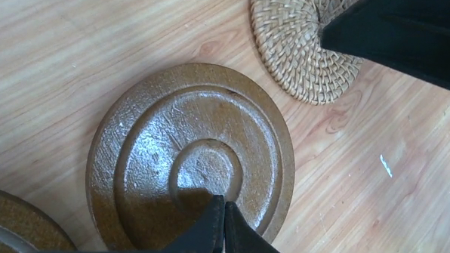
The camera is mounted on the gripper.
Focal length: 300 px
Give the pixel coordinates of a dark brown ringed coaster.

(190, 145)

